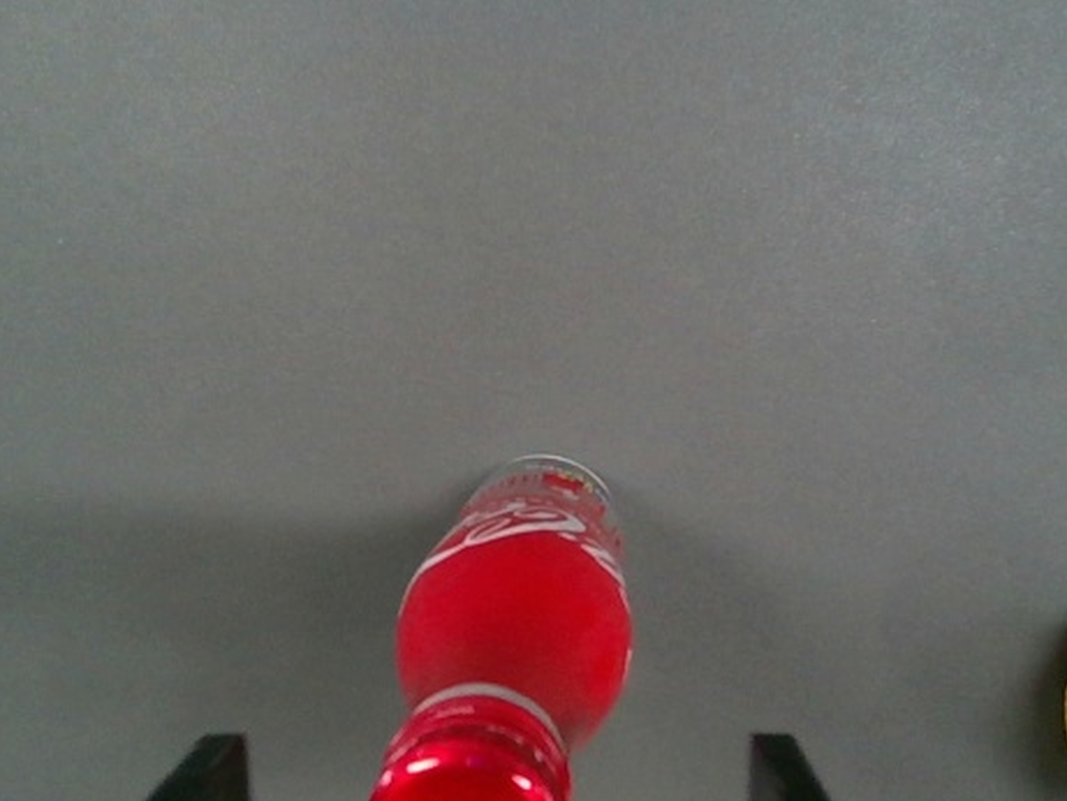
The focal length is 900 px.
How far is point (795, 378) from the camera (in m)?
0.298
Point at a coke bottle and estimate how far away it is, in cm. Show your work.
Position in the image: (517, 621)
Edges: (400, 668), (609, 710)
Size in the image = √((609 - 400)² + (710 - 668)²) = 213 px
Physical size ≈ 4.4 cm
Distance = focal length × physical size / size in the image = 900 × 4.4 / 213 = 18.6 cm
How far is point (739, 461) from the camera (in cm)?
30.2
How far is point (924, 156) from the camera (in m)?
0.289
